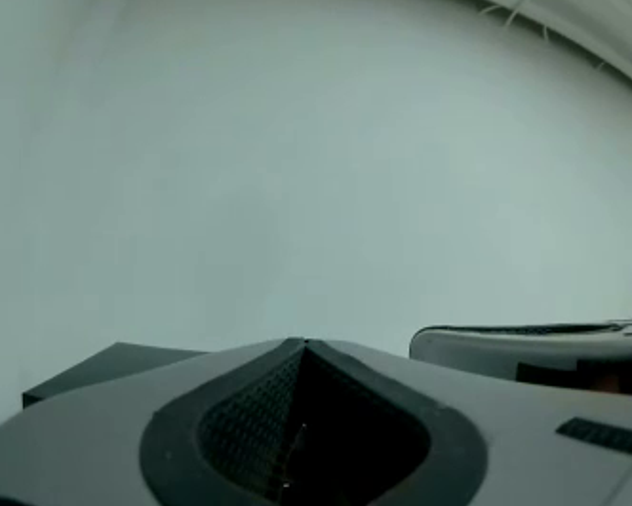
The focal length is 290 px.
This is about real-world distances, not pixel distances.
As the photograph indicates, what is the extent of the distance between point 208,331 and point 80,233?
0.504 metres

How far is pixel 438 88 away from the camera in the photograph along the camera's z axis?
1.078m

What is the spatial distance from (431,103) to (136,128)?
3.781 feet

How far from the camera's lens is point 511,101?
1.164m

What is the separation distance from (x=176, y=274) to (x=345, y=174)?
0.643m

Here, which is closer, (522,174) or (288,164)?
(288,164)

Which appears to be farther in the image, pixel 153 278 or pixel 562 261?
pixel 562 261

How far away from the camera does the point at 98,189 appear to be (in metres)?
0.753

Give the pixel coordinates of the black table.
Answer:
(98, 375)

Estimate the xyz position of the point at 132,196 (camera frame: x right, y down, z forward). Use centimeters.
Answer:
(-57.4, -16.1, 78.5)

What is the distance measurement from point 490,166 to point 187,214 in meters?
1.201

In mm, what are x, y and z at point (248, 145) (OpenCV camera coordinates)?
(-225, -355, 890)

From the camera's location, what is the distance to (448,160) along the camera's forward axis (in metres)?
1.051

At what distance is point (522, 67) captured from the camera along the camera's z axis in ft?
4.006

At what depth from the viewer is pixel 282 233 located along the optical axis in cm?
90.0

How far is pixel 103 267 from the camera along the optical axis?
75.1cm

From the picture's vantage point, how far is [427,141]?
104.0 centimetres
